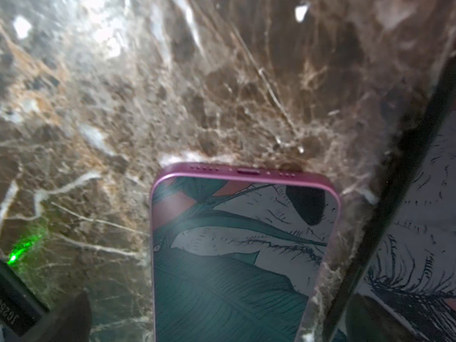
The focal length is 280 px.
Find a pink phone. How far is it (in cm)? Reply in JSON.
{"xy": [241, 224], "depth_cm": 11.2}
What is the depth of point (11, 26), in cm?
8.5
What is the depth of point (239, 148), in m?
0.102
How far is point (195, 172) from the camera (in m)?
0.101
